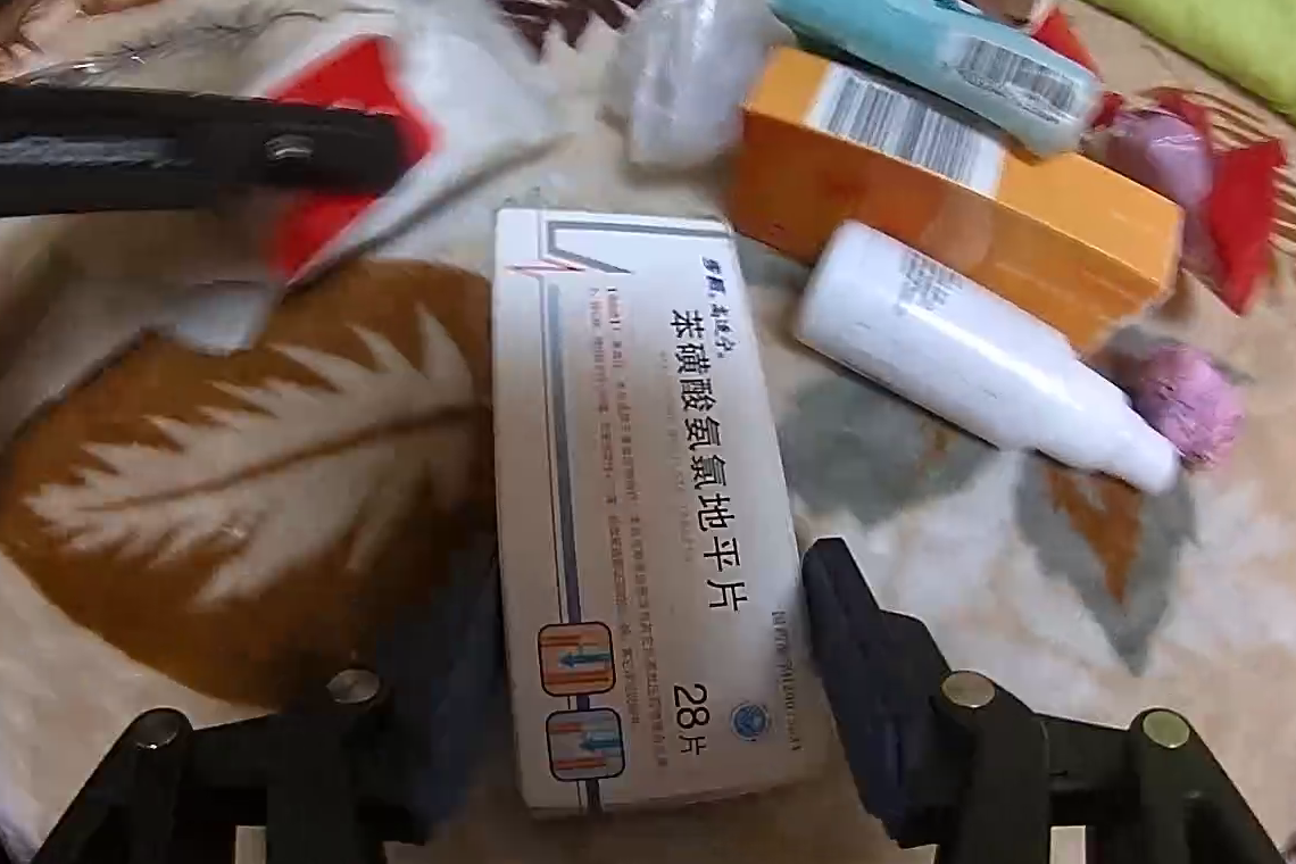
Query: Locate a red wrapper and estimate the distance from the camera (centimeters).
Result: (1247, 223), 13.2 cm
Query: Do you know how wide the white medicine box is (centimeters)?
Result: 5.0
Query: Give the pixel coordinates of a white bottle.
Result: (963, 359)
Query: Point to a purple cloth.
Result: not in the image
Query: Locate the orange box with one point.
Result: (986, 200)
